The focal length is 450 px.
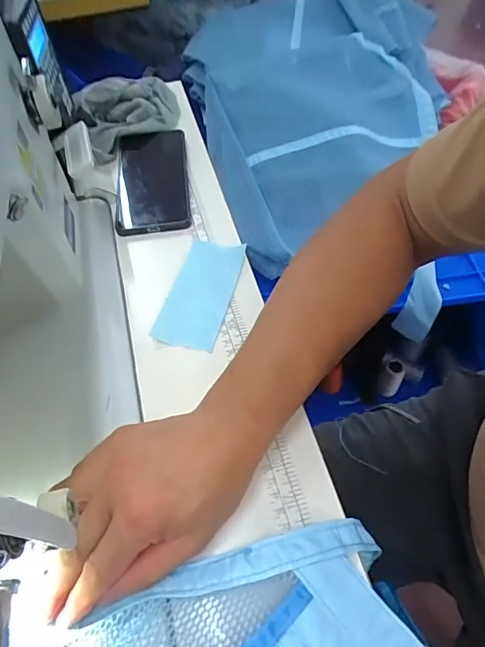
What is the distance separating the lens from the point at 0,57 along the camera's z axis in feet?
1.109

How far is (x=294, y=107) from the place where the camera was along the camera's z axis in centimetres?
91.1

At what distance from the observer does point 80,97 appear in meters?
0.536

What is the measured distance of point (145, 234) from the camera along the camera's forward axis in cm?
46.4

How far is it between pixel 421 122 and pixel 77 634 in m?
0.935

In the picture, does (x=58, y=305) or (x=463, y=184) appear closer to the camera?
(x=463, y=184)

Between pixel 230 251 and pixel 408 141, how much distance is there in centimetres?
60.0

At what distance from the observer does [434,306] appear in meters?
0.726

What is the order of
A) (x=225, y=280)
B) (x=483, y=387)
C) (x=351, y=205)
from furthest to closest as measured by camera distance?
(x=483, y=387)
(x=225, y=280)
(x=351, y=205)

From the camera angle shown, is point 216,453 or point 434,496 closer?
point 216,453

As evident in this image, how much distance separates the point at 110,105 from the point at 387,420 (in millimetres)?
504

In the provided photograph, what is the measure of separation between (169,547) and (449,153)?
0.315 meters

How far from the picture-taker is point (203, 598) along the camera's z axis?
0.265 meters

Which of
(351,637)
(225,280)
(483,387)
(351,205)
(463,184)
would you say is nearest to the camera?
(351,637)

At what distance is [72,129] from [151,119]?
0.129m

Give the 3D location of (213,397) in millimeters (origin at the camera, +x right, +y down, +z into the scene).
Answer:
(-20, 50, 307)

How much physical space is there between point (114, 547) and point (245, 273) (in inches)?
10.20

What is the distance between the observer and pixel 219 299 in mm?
414

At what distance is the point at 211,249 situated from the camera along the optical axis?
0.439m

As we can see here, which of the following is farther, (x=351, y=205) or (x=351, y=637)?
(x=351, y=205)

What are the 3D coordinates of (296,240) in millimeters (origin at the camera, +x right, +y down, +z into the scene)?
(93, -144, 785)

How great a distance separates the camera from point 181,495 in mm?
254

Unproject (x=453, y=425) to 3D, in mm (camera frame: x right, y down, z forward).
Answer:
(215, 104, 461)
